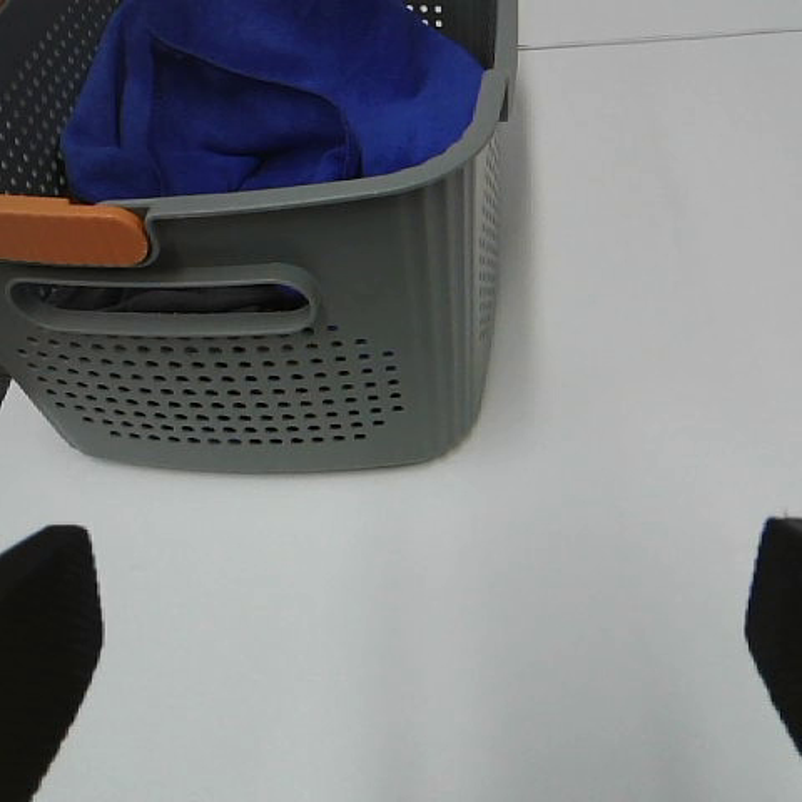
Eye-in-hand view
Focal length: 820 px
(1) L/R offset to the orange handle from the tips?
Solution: Left 13.5 cm
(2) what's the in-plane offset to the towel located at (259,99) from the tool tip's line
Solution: Left 8.6 cm, up 4.7 cm
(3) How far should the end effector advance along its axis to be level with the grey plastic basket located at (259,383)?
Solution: Around 23.2 cm
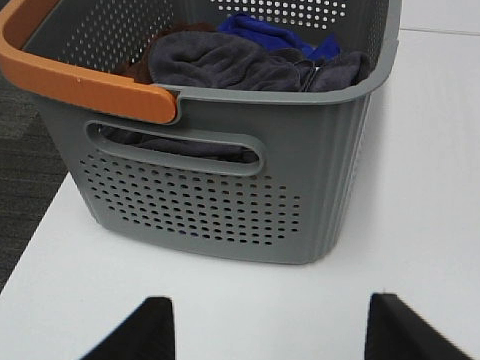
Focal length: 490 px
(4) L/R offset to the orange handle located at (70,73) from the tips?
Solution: Left 11.1 cm
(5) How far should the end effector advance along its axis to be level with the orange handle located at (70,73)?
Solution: Around 19.4 cm
